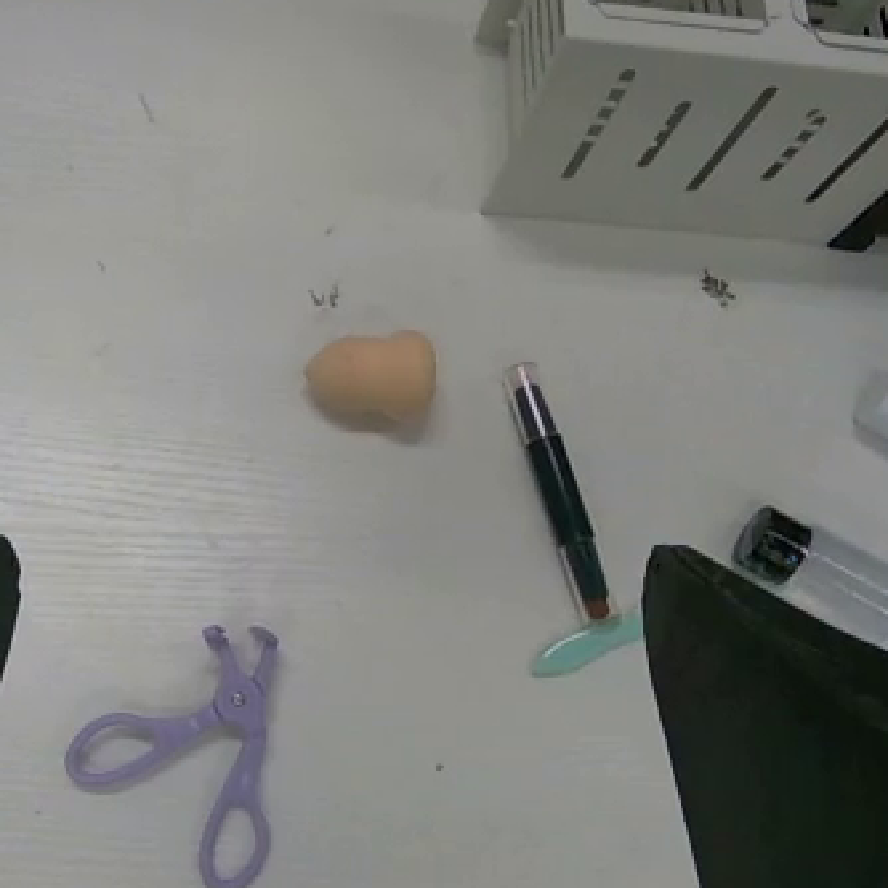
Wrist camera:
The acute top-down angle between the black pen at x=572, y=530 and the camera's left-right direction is 73°.
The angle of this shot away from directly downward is 24°.
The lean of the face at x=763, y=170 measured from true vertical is 1°.
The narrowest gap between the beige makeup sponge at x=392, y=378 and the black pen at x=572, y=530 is 0.04 m.
